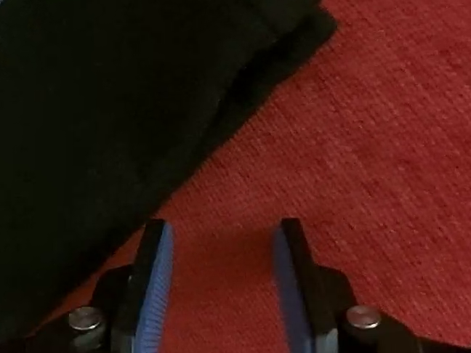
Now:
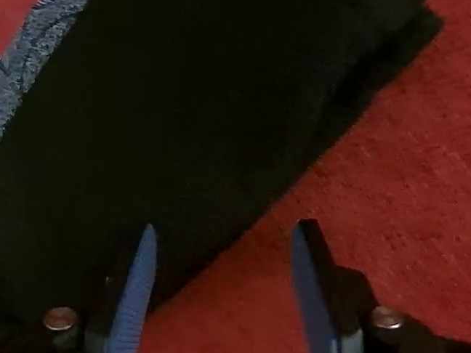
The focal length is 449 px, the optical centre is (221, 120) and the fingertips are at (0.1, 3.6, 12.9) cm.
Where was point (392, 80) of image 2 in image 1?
[288, 77]
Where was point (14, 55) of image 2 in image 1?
out of view
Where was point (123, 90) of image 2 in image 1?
[34, 83]
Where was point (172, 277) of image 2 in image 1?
[74, 263]
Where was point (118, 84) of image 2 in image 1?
[30, 77]
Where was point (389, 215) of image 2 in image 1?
[284, 203]
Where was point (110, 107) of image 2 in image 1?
[21, 99]
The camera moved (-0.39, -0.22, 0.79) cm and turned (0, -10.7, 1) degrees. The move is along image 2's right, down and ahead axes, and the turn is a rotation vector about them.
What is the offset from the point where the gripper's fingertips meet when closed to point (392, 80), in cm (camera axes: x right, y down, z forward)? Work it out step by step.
Same point in image 1: (288, 77)
Lens distortion: too large to triangulate
Estimated depth: about 11.8 cm
Right of the camera: about 4.8 cm
Down from the camera: about -1.1 cm
Offset = (right, down, depth) - fingertips = (4.8, -1.1, 11.8) - (0.1, 3.6, 12.9) = (4.7, -4.7, -1.1) cm
If I closed now, would that point be between the fingertips? no
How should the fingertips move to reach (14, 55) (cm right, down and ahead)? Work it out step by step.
Same point in image 1: out of view, so can't triangulate
Estimated depth: about 21.0 cm
Right of the camera: about -10.6 cm
Down from the camera: about -3.3 cm
Offset = (right, down, depth) - fingertips = (-10.6, -3.3, 21.0) - (0.1, 3.6, 12.9) = (-10.7, -6.9, 8.1) cm
If I closed now, would that point be between the fingertips? no
